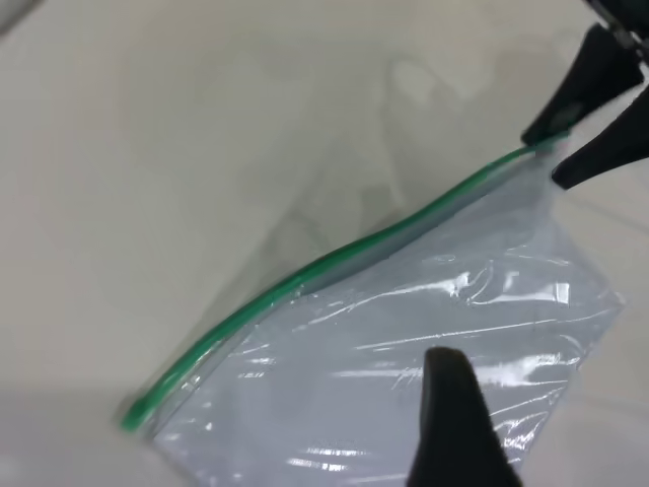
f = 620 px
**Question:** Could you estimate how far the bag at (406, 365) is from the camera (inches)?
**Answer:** 17.8 inches

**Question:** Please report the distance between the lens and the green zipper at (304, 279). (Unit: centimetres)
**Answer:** 44.1 centimetres

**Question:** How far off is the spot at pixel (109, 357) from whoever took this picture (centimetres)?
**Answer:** 39.1 centimetres

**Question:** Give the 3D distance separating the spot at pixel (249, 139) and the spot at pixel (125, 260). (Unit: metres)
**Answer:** 0.125 metres

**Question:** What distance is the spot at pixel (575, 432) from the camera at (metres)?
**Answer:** 0.480 metres

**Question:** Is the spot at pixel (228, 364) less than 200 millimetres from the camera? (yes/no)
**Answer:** No

